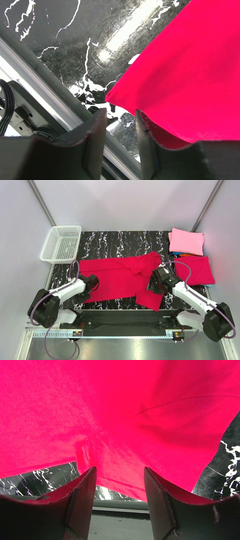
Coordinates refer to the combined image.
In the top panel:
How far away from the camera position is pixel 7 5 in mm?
160

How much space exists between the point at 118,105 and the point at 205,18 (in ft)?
0.33

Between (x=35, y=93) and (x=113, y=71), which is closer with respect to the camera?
(x=113, y=71)

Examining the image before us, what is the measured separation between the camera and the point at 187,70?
0.399ft

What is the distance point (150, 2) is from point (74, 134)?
0.11 meters

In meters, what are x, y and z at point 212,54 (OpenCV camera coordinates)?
(0.067, -0.026, 0.112)

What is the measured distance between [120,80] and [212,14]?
0.08m

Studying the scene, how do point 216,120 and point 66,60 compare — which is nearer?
point 216,120

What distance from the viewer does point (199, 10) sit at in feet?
0.34

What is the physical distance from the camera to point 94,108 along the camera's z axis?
0.18 metres

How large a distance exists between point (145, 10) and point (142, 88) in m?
0.06

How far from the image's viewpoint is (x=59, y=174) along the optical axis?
0.05m

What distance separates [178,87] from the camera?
12.9 cm

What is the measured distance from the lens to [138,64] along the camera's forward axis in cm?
13.2

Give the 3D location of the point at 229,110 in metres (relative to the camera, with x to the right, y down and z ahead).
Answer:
(0.088, 0.017, 0.124)

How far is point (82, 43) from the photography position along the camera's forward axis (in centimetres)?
14.9

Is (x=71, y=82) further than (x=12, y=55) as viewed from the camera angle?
No
